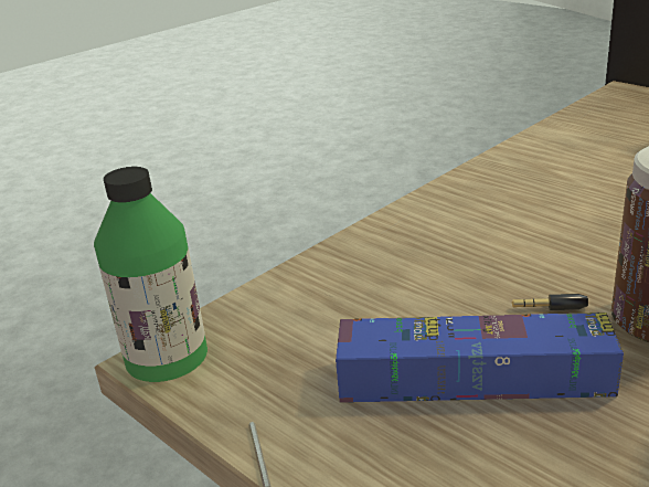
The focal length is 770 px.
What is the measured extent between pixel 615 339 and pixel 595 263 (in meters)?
0.170

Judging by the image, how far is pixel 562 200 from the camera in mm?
777

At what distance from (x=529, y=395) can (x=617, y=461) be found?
7.4 centimetres

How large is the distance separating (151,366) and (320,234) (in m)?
2.140

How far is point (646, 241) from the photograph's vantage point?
0.525 m

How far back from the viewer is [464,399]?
52.6 cm

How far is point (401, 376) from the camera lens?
52.1 centimetres

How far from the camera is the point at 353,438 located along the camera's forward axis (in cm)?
50.5

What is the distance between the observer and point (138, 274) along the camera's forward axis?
1.739 feet

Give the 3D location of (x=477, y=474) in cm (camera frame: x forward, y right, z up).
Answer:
(46.8, 9.4, -14.2)

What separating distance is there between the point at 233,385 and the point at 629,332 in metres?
0.298

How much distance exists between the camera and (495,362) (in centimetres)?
50.9

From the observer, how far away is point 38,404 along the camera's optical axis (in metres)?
2.024

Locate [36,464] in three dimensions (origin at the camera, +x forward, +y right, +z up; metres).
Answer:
(1.835, -0.667, -0.514)

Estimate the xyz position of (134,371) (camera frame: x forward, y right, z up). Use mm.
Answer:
(578, -140, -95)

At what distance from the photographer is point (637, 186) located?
0.526 metres
